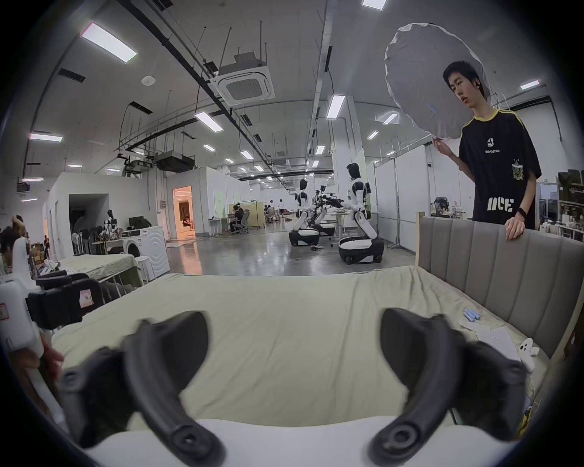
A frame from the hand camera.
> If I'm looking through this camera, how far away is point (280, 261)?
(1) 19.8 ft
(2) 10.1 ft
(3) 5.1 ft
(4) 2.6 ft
2
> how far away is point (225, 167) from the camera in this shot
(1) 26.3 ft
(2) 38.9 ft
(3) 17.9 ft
1
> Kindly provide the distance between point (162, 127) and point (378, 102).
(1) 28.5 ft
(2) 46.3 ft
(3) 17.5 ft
1
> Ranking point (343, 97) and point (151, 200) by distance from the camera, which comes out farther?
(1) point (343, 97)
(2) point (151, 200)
2
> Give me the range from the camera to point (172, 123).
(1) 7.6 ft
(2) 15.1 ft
2
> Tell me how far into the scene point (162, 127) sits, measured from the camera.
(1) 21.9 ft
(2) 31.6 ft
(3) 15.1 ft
3
